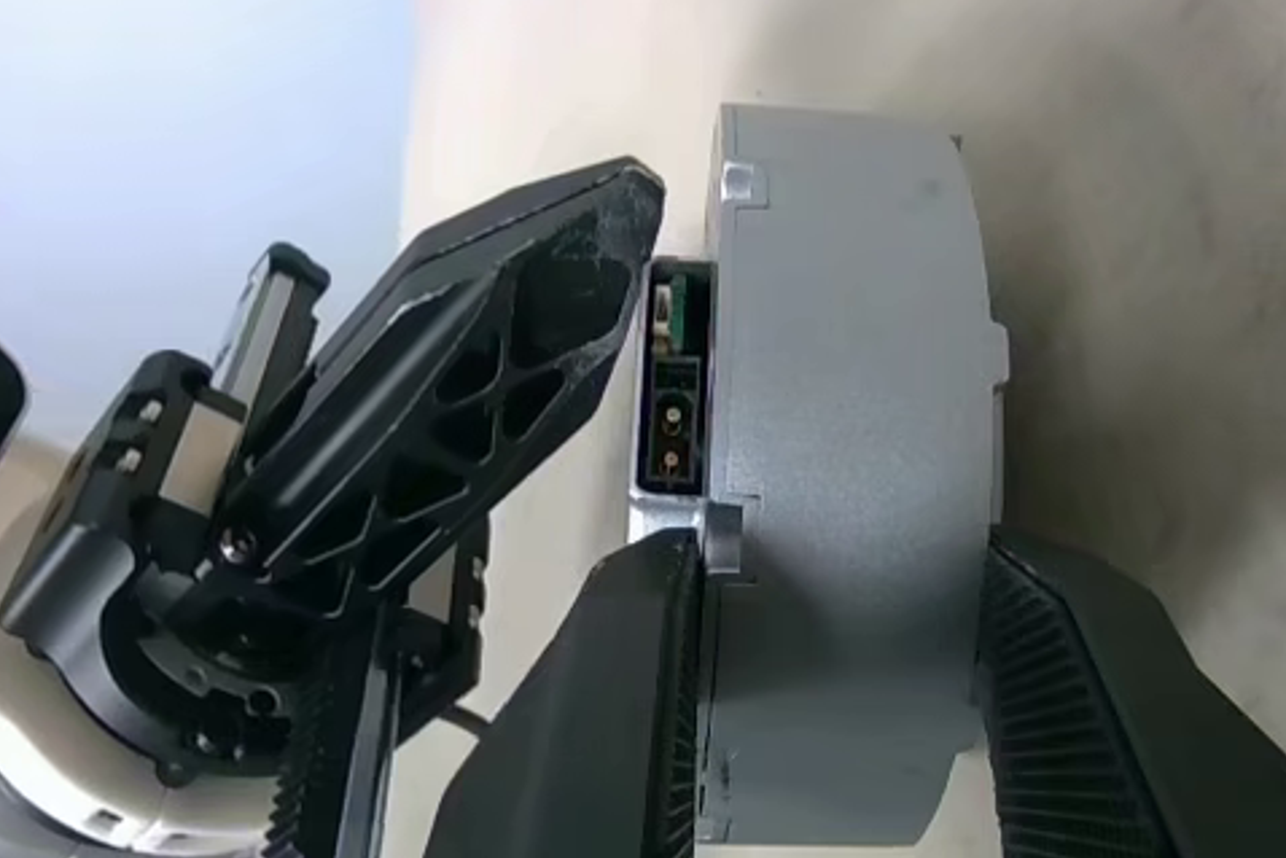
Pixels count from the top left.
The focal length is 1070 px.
> From the camera, how far is the grey motor housing at (846,463)? Measure in millimeters. Number only.
90
> longest dimension the grey motor housing at (846,463)
Measure in millimeters. Number only.
72
> How wide is the grey motor housing at (846,463) from the gripper's point of view? Measure in millimeters. Number only.
35
